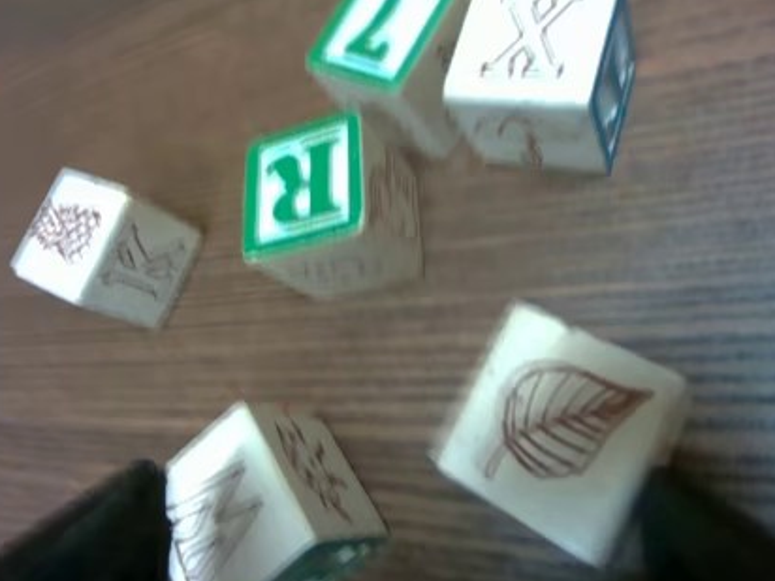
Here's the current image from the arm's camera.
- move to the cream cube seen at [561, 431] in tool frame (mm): right by 21, up by 12, forward by 1
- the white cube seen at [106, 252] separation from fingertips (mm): 103
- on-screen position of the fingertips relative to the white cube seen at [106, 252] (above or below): below
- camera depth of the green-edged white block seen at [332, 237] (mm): 122
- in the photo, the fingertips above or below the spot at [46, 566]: above
